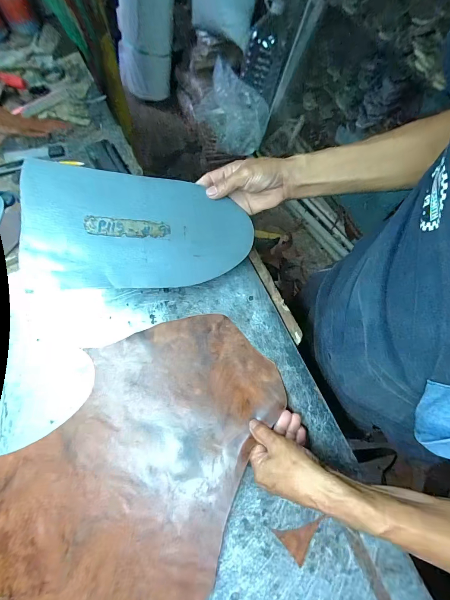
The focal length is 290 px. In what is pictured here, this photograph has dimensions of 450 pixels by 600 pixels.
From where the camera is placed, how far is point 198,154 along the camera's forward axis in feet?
5.386

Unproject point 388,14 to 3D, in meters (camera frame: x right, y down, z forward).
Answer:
(0.666, -1.167, 1.167)

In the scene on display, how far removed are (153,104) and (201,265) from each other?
78.39 inches

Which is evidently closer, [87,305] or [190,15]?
[87,305]

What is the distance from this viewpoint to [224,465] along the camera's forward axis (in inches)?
15.07

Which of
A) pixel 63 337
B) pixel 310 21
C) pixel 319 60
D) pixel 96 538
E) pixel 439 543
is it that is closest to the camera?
pixel 439 543

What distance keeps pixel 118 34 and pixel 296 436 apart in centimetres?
224.9

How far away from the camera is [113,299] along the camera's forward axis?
1.493 ft

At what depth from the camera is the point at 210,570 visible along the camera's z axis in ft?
1.099

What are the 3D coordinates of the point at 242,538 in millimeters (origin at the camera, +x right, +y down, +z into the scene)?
(22, 302, 361)

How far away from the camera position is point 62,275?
1.219 feet

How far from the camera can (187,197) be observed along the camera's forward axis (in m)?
0.414

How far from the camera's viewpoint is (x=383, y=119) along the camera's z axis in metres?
1.305

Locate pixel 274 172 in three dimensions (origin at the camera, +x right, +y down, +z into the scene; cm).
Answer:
(6.8, -17.7, 39.5)

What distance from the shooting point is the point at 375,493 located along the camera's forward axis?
288 millimetres

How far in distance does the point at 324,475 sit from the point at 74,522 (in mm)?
312

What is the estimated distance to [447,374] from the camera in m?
0.227

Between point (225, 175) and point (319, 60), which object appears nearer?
point (225, 175)

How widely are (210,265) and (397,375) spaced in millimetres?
269

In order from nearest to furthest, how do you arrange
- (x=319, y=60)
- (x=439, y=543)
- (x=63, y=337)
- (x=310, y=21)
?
(x=439, y=543)
(x=63, y=337)
(x=310, y=21)
(x=319, y=60)

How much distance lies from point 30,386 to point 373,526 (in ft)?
1.487

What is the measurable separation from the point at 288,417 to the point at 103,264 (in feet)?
1.066

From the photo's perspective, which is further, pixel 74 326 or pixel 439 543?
pixel 74 326
